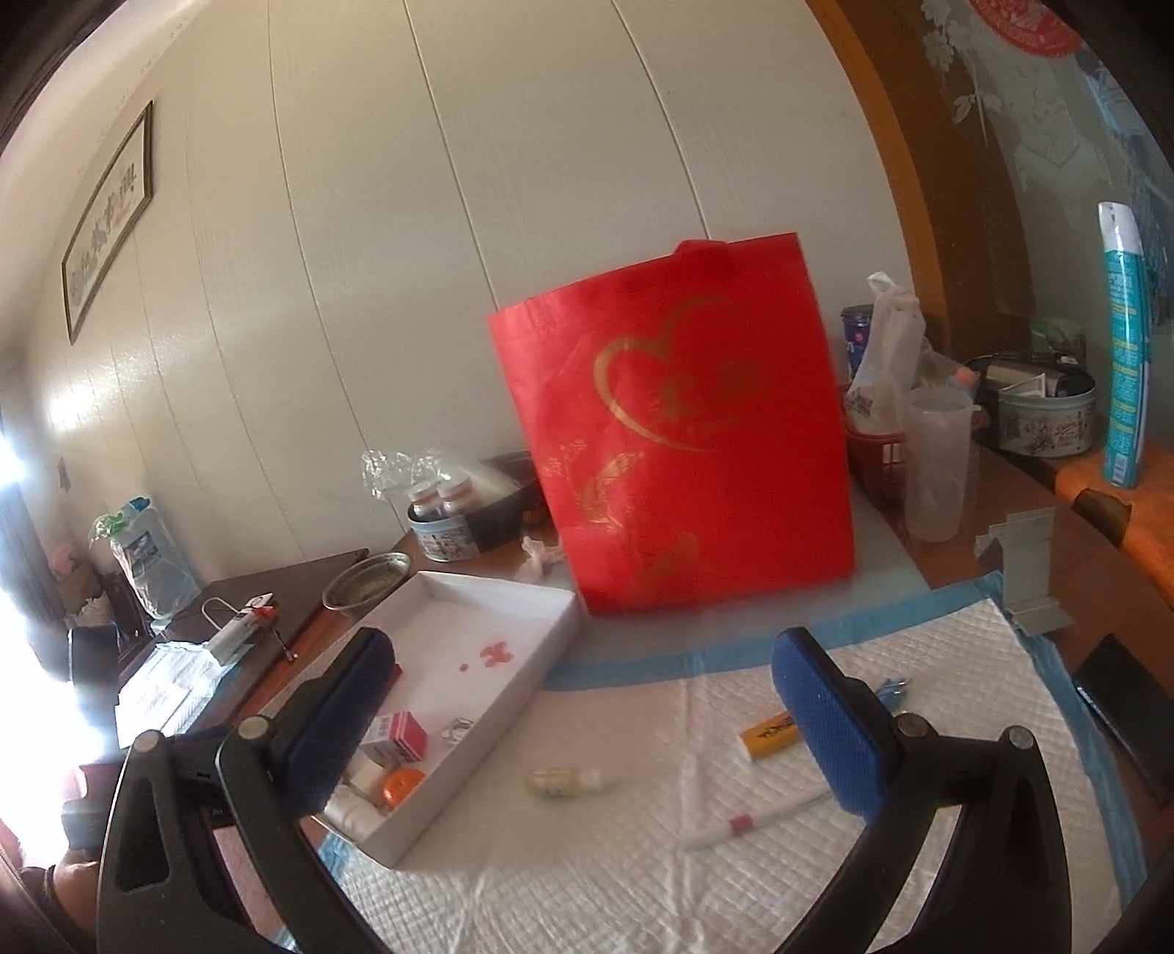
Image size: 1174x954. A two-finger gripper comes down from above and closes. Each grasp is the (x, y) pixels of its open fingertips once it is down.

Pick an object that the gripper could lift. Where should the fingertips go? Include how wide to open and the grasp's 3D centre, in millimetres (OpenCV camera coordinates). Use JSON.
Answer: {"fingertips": [[564, 809], [568, 765]], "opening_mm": 38, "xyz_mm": [-12, 198, 264]}

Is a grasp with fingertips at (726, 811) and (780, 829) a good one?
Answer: No

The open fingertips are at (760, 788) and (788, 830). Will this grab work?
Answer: No

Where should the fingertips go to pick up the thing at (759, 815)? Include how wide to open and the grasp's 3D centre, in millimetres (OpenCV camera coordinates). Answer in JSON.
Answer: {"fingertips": [[745, 800], [762, 840]], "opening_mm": 32, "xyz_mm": [100, 191, 203]}

